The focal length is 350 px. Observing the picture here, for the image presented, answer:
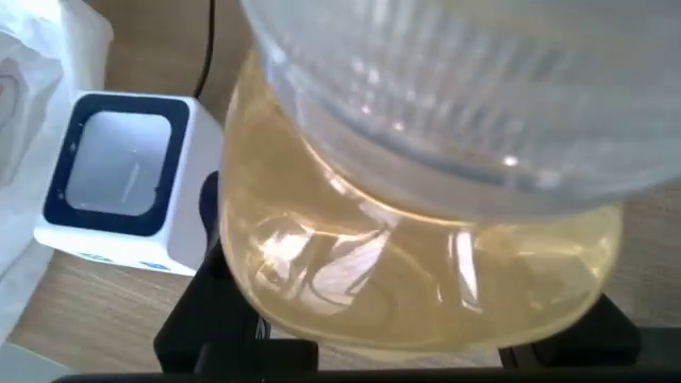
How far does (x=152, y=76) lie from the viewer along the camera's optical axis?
326mm

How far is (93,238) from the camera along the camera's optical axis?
0.722ft

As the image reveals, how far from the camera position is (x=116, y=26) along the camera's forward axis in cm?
35.3

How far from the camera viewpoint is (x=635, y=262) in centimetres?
24.3

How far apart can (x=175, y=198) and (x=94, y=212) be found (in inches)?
2.21

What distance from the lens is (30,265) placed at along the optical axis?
0.255 metres

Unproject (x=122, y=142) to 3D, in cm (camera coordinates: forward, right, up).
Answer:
(23.5, -14.7, 3.3)

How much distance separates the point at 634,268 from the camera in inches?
9.51

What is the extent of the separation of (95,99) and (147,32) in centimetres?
15.0

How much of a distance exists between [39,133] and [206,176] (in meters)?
0.187

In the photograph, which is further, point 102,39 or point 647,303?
point 102,39

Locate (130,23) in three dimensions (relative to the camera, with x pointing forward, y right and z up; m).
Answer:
(0.356, -0.216, 0.172)

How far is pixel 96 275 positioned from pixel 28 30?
225 millimetres

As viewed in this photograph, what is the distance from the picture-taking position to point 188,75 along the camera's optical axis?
0.324 m

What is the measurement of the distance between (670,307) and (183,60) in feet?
1.439

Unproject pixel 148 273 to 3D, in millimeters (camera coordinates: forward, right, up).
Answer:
(262, -145, -64)

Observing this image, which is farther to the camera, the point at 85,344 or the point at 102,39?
the point at 102,39

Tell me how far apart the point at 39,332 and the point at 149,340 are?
8.5 cm

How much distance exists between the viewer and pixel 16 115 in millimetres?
317

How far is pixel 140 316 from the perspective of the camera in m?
0.250

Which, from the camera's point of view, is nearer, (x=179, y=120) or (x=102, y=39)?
(x=179, y=120)
